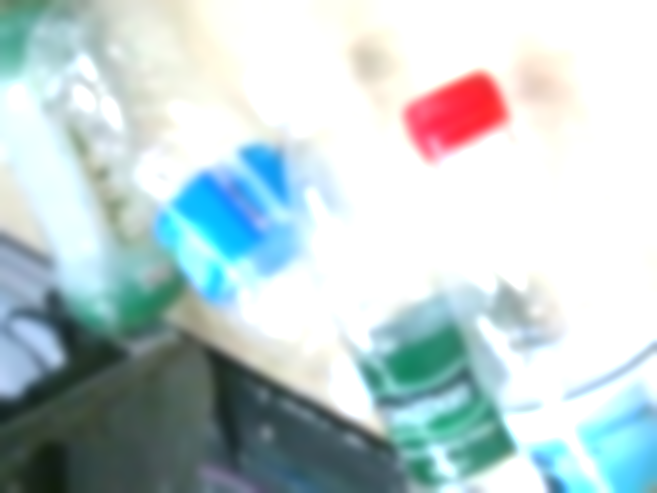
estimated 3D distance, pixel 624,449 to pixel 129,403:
219 mm
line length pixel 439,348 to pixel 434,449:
38 mm
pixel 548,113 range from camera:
342 mm
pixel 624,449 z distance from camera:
308 mm
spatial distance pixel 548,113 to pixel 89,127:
229 mm
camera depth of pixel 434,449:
379 mm
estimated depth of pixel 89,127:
486 mm
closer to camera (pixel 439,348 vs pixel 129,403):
Pixel 129,403
